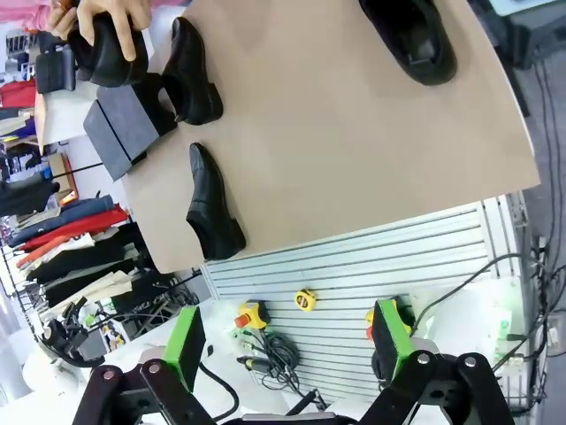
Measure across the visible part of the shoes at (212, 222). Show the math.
Physical size ≈ 25.3 cm
Edge pixels: (189, 157), (226, 259)
Apparent size = √((226 - 189)² + (259 - 157)²) = 109 px
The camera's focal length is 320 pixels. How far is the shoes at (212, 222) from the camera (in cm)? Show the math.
Distance = focal length · physical size / apparent size = 320 · 25.3 / 109 = 74.3 cm
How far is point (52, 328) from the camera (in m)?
0.671
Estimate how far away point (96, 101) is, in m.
0.824
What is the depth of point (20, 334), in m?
4.074
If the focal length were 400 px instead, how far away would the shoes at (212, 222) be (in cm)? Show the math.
Distance = focal length · physical size / apparent size = 400 · 25.3 / 109 = 92.8 cm
